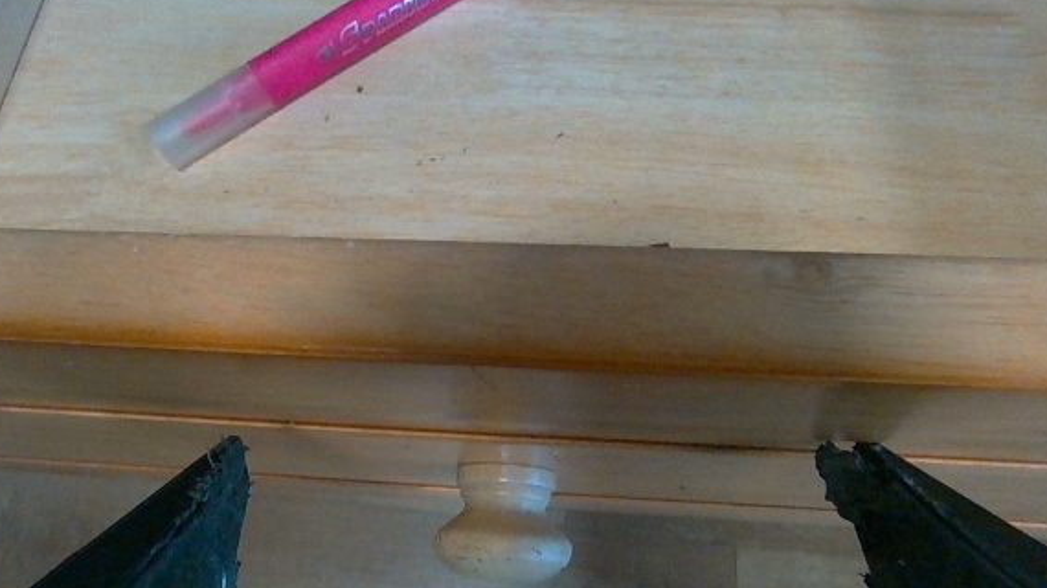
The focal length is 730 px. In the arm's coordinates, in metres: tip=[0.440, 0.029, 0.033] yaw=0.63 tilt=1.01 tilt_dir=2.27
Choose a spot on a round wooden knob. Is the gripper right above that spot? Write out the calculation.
Round wooden knob: at (504, 519)
Where the gripper would land: (530, 454)
Error right in the picture ≈ -0.006 m
Error up in the picture ≈ -0.003 m
Picture right, in the arm's axes = (cos(yaw), sin(yaw)) = (cos(0.63), sin(0.63)) = (0.808, 0.589)
Picture up, in the arm's axes = (-sin(yaw), cos(yaw)) = (-0.589, 0.808)
Move = error right × picture right + error up × picture up = -0.006 × (0.808, 0.589) + (-0.003) × (-0.589, 0.808) = (-0.003, -0.006) m
Goal = tip + move = (0.440, 0.029) + (-0.003, -0.006) = (0.437, 0.023) m
Distance to move = √((-0.003)² + (-0.006)²) = 0.007 m
Lined up (within 0.02 m)? 0.007 < 0.02, so yes
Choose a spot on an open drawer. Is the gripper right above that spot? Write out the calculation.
Open drawer: at (438, 302)
Where the gripper would land: (530, 454)
Error right in the picture ≈ -0.009 m
Error up in the picture ≈ 0.009 m
Picture right, in the arm's axes = (cos(yaw), sin(yaw)) = (cos(0.63), sin(0.63)) = (0.808, 0.589)
Picture up, in the arm's axes = (-sin(yaw), cos(yaw)) = (-0.589, 0.808)
Move = error right × picture right + error up × picture up = -0.009 × (0.808, 0.589) + 0.009 × (-0.589, 0.808) = (-0.013, 0.002) m
Goal = tip + move = (0.440, 0.029) + (-0.013, 0.002) = (0.427, 0.031) m
Distance to move = √((-0.013)² + 0.002²) = 0.013 m
Lined up (within 0.02 m)? 0.013 < 0.02, so yes
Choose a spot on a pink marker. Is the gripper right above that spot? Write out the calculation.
Pink marker: at (346, 33)
Where the gripper would land: (530, 454)
Error right in the picture ≈ -0.053 m
Error up in the picture ≈ 0.139 m
Picture right, in the arm's axes = (cos(yaw), sin(yaw)) = (cos(0.63), sin(0.63)) = (0.808, 0.589)
Picture up, in the arm's axes = (-sin(yaw), cos(yaw)) = (-0.589, 0.808)
Move = error right × picture right + error up × picture up = -0.053 × (0.808, 0.589) + 0.139 × (-0.589, 0.808) = (-0.125, 0.081) m
Goal = tip + move = (0.440, 0.029) + (-0.125, 0.081) = (0.315, 0.110) m
Distance to move = √((-0.125)² + 0.081²) = 0.149 m
Lined up (within 0.02 m)? 0.149 ≥ 0.02, so no
